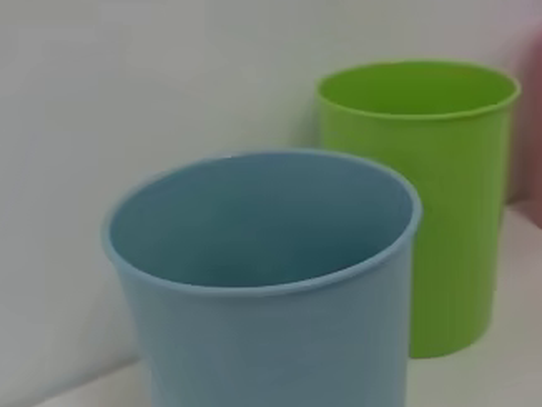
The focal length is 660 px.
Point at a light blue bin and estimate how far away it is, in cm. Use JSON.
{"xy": [268, 372], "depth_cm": 29.9}
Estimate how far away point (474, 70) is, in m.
0.578
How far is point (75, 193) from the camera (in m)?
0.502
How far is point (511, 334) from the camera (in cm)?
59.6
